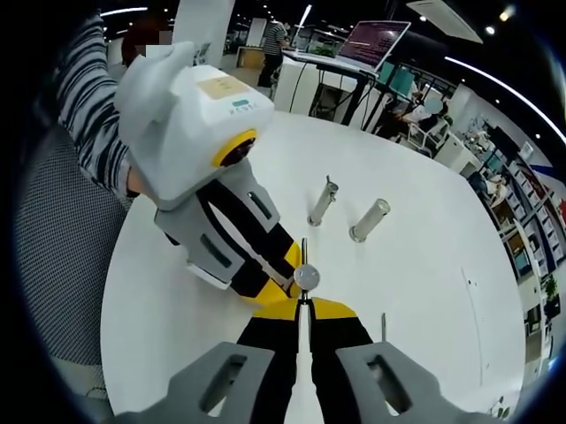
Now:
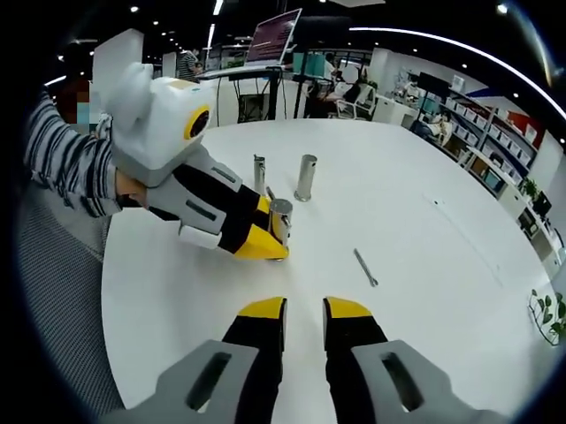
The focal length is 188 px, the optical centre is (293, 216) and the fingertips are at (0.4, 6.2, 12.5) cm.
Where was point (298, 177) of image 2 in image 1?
[363, 216]
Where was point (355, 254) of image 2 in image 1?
[381, 318]
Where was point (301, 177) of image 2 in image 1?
[365, 218]
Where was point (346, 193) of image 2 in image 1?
[398, 247]
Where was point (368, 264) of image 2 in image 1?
[387, 330]
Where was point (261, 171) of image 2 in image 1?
[328, 199]
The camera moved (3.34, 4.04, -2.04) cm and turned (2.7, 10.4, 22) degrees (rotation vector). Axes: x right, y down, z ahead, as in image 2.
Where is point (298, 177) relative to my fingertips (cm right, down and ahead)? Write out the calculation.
In image 1: (363, 216)
Lens distortion: small
Without the rotation = (363, 216) rotated by (-2.7, -10.4, -22) degrees = (324, 206)
Shift in y = 206 − 177 = 29 px
Pixels from centre = 206 − 216 = -10 px
Depth = (focal length × move down − pixels from centre × move ahead) ÷ shift = (188 × 4.04 − (-10) × (-2.04)) ÷ 29 = (759.52 − 20.4) ÷ 29 = 739.12 ÷ 29 = 25.5 cm
Right of the camera = (x − centre x) × depth ÷ focal length = (298 − 293) × 25.5 ÷ 188 = 0.7 cm
Down from the camera = (y − centre y) × depth ÷ focal length = (177 − 216) × 25.5 ÷ 188 = -5.3 cm
Offset = (right, down, depth) − fingertips = (0.7, -5.3, 25.5) − (0.4, 6.2, 12.5) = (0.3, -11.5, 13.0) cm
If I closed now, would that point be between the fingertips? no
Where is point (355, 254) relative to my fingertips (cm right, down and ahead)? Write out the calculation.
In image 1: (381, 318)
Lens distortion: too large to triangulate
Estimated depth ≈ 20.9 cm
Right of the camera ≈ 7.2 cm
Down from the camera ≈ 4.5 cm
Offset = (right, down, depth) − fingertips = (7.2, 4.5, 20.9) − (0.4, 6.2, 12.5) = (6.8, -1.7, 8.4) cm
If I closed now, would that point be between the fingertips? no
